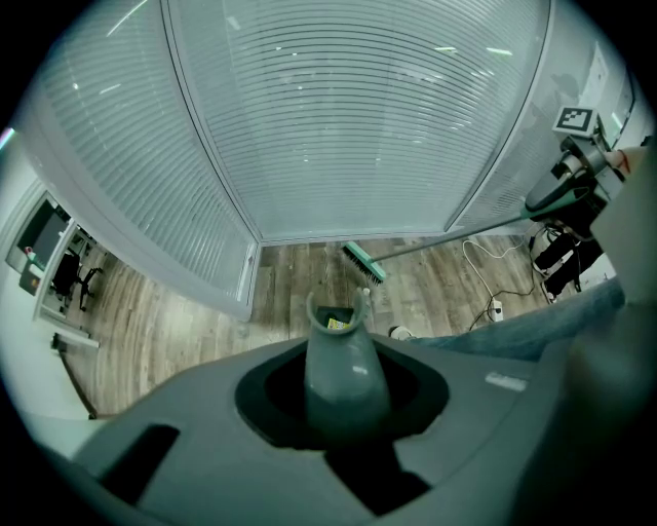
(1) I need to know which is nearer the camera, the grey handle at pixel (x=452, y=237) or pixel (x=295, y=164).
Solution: The grey handle at pixel (x=452, y=237)
